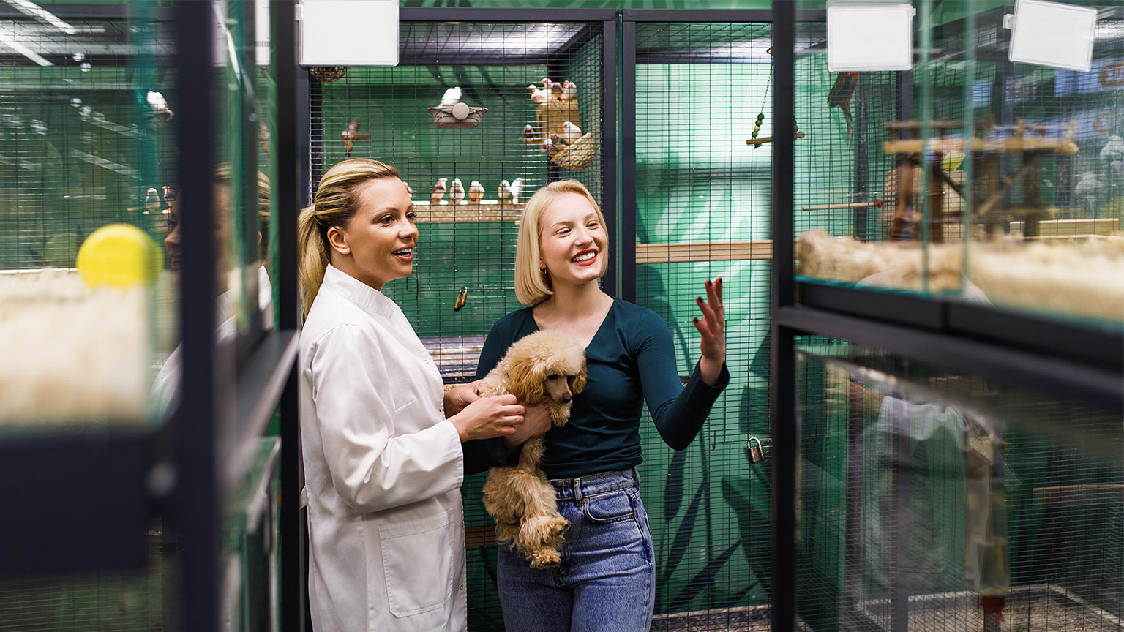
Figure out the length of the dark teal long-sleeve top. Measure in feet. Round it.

2

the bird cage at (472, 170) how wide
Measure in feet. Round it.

3

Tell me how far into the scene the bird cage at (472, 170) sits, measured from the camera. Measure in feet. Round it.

9

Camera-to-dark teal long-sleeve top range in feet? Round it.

6

